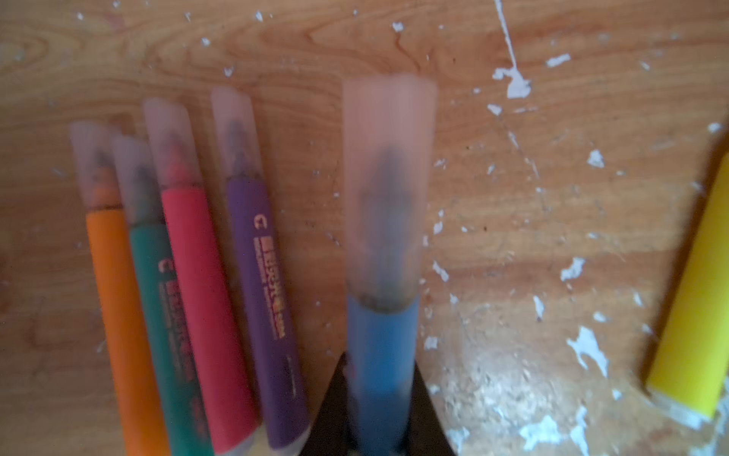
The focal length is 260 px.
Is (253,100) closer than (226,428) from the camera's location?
No

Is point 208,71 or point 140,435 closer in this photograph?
point 140,435

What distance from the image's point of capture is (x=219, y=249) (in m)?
0.111

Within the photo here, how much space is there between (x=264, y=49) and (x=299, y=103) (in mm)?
29

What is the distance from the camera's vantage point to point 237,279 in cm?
11.0

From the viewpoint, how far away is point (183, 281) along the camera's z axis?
0.320 ft

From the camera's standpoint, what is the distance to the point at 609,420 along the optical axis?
101 millimetres

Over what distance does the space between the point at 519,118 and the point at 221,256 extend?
140 millimetres

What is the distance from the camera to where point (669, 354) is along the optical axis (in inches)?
3.73

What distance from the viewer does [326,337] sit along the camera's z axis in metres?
0.107

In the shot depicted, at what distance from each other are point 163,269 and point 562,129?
0.172 metres

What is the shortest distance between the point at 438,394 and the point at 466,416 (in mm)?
14

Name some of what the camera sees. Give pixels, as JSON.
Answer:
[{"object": "capped blue pen", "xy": [381, 335]}]

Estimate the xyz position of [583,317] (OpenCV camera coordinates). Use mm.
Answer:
(86, 37, 104)

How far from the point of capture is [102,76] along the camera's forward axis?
12.0cm

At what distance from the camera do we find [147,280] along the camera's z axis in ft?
0.323

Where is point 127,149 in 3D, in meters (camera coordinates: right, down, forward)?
(-0.099, -0.026, 0.103)
